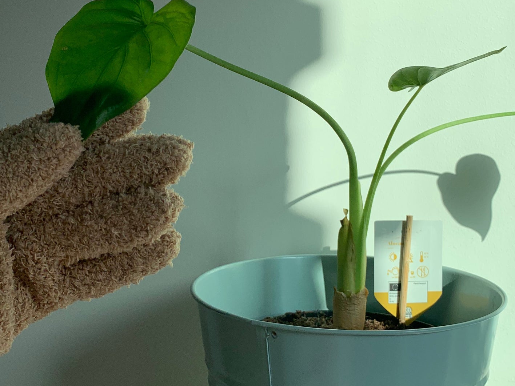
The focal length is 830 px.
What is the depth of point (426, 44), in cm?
53.5
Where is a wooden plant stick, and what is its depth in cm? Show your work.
Position in the image: (404, 268)
Opposite edges: (401, 324), (408, 214)
Size in the image = √((408 − 401)² + (324 − 214)²) = 110 px
Physical size ≈ 6.2 cm
Depth = focal length × physical size / size in the image = 830 × 6.2 / 110 = 46.8 cm
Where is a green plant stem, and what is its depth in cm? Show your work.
Position in the image: (340, 135)
Opposite edges: (191, 44), (363, 285)
Size in the image = √((363 − 191)² + (285 − 44)²) = 296 px
Physical size ≈ 15.4 cm
Depth = focal length × physical size / size in the image = 830 × 15.4 / 296 = 43.2 cm
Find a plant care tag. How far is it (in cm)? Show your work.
Position in the image: (415, 265)
Opposite edges: (407, 319), (414, 220)
Size in the image = √((414 − 407)² + (319 − 220)²) = 99 px
Physical size ≈ 5.6 cm
Depth = focal length × physical size / size in the image = 830 × 5.6 / 99 = 46.9 cm
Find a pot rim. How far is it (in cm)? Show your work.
Position in the image: (340, 333)
Opposite edges: (190, 293), (499, 313)
Size in the image = √((499 − 190)² + (313 − 293)²) = 310 px
Physical size ≈ 14.7 cm
Depth = focal length × physical size / size in the image = 830 × 14.7 / 310 = 39.4 cm
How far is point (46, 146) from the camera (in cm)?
33.2
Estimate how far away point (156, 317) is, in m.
0.583
